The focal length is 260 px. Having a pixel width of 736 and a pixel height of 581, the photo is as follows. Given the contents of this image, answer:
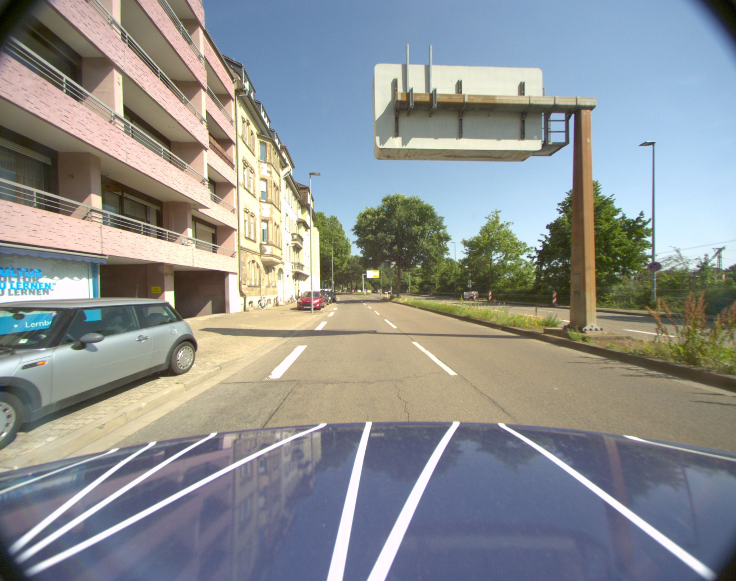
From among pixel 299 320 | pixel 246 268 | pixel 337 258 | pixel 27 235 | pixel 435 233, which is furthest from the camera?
pixel 337 258

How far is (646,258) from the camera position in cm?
1856

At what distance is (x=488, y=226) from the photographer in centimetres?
3643

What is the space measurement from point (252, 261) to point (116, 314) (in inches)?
643

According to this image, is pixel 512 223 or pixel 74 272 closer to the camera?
pixel 74 272

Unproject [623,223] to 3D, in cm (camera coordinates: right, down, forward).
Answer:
(2114, -580, 2151)

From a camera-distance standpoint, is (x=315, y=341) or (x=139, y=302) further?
(x=139, y=302)

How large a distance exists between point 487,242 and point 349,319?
1137 inches

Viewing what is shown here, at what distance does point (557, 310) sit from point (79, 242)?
2374cm

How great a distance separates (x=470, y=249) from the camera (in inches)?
1575

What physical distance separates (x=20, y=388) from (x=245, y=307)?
15.6 metres

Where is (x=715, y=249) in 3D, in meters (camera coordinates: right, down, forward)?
(24.26, -3.06, 18.10)

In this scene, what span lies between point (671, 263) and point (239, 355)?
28.8 metres

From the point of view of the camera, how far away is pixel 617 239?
20435 mm

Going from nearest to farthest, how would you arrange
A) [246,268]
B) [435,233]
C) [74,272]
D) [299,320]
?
1. [74,272]
2. [299,320]
3. [246,268]
4. [435,233]

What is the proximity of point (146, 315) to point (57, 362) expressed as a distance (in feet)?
4.77

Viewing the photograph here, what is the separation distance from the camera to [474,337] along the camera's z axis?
326 inches

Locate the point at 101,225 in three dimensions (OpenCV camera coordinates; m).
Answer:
(-8.23, -2.07, 7.93)

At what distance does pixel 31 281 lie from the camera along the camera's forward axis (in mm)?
6368

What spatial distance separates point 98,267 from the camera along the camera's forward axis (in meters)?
7.65

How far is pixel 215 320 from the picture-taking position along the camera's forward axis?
13.7 meters

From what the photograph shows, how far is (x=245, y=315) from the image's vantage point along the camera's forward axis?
16.1 m

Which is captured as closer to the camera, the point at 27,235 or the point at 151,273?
the point at 27,235
